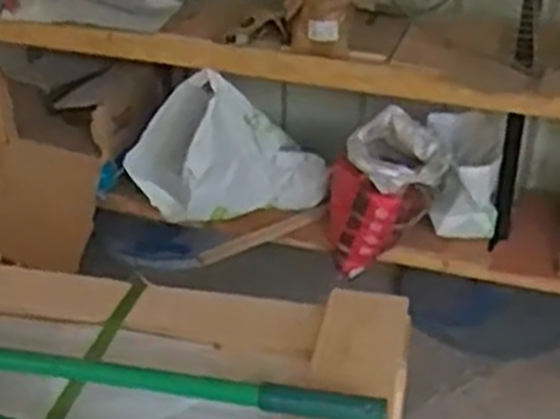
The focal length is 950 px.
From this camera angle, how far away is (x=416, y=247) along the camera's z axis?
2.226 meters

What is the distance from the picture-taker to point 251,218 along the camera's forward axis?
7.505 feet

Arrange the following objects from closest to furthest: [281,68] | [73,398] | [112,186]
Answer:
[73,398], [281,68], [112,186]

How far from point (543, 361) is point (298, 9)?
0.943 meters

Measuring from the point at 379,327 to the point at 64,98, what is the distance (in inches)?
62.07

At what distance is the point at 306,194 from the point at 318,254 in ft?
0.542

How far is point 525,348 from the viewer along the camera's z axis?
90.04 inches

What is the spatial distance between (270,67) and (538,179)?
0.818 m

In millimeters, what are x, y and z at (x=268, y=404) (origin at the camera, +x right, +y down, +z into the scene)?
(-9, 165, 799)

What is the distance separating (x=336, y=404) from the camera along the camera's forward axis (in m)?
0.799

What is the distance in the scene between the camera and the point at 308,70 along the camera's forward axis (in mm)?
2053

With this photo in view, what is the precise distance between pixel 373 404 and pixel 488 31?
1.498 m

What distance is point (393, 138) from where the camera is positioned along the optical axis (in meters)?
2.144

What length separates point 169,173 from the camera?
2.238 meters

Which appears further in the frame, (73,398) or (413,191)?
(413,191)

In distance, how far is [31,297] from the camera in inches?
39.68

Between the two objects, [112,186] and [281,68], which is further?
[112,186]

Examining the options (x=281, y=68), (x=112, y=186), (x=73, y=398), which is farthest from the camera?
(x=112, y=186)

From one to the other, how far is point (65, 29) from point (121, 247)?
0.568m

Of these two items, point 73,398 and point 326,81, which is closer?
point 73,398

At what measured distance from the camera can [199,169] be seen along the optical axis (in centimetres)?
210.3

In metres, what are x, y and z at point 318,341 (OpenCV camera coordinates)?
(0.037, 0.127, 0.913)

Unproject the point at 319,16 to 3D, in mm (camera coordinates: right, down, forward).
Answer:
(78, -384, 1925)
